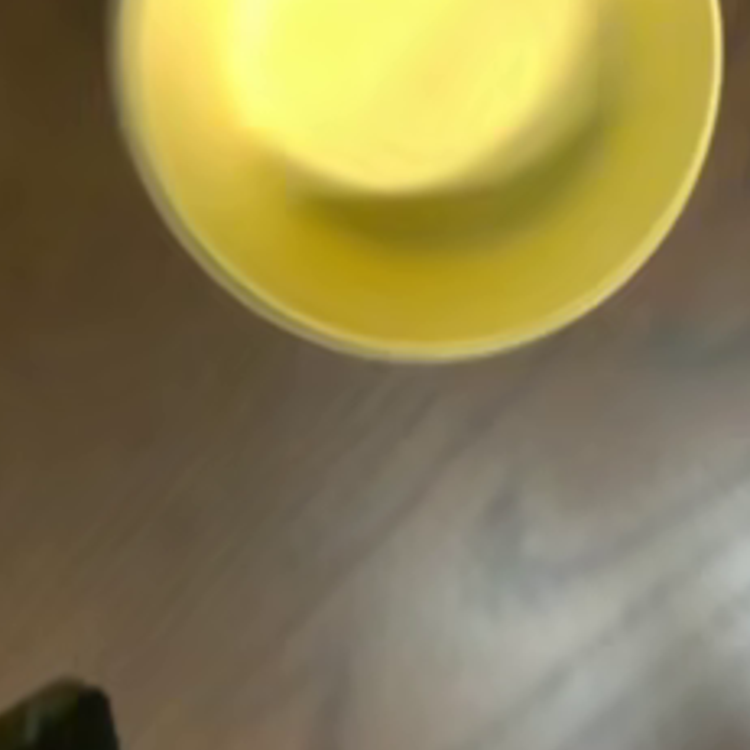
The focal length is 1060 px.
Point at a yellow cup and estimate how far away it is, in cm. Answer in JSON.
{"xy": [417, 47], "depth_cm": 24.8}
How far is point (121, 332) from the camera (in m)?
0.27
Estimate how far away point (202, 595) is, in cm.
29.3
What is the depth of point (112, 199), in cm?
25.8
